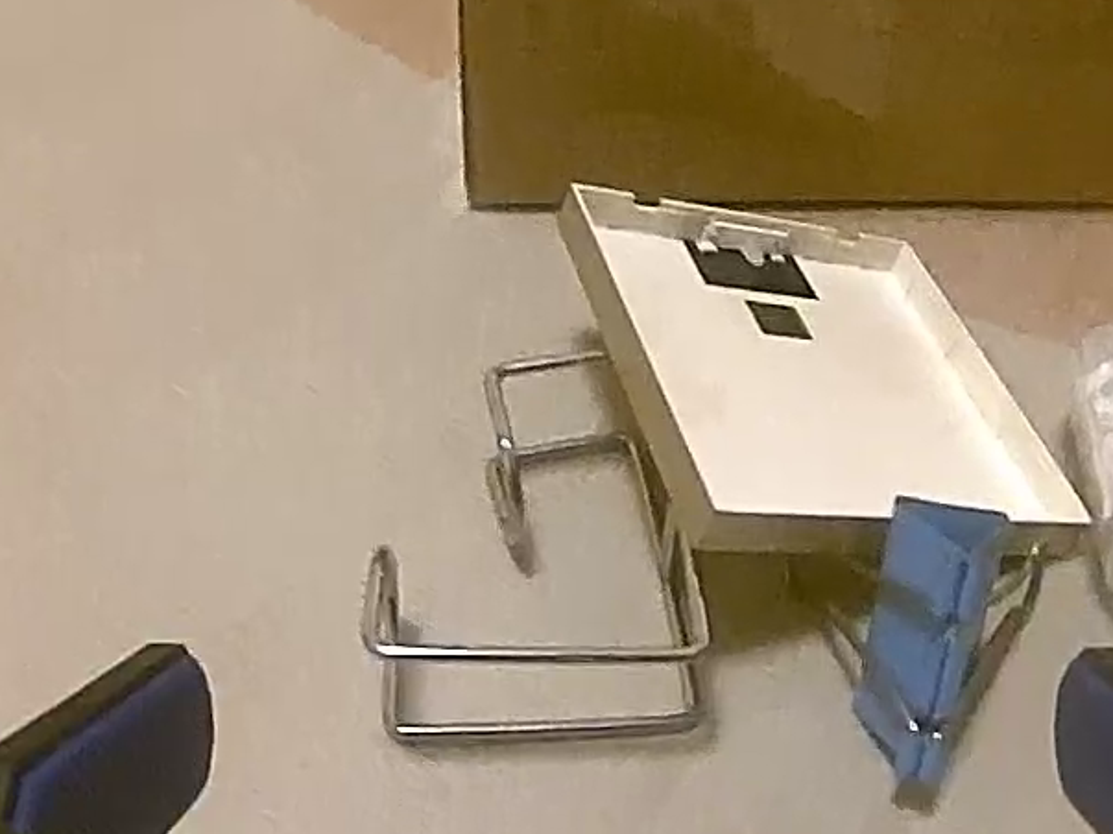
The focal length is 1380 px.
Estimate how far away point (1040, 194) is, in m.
0.327
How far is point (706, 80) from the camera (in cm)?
30.1
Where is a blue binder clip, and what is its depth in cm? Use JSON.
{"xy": [925, 635], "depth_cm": 20.7}
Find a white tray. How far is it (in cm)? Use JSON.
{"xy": [796, 366], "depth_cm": 26.3}
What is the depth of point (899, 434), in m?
0.257
